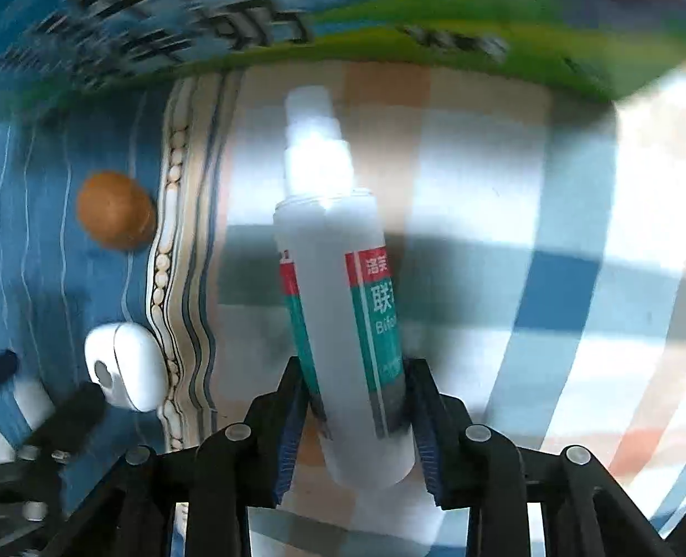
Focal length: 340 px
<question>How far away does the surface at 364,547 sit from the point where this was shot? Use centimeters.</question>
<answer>It's 14 centimeters away.</answer>
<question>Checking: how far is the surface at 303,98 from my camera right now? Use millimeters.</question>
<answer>It's 113 millimeters away.</answer>
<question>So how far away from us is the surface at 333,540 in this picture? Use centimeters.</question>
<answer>That's 14 centimeters.</answer>
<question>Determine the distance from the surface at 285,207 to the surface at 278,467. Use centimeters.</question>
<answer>They're about 7 centimeters apart.</answer>
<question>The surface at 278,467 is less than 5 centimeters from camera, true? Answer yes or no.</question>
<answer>No</answer>
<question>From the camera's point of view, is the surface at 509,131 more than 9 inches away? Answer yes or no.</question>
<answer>No</answer>
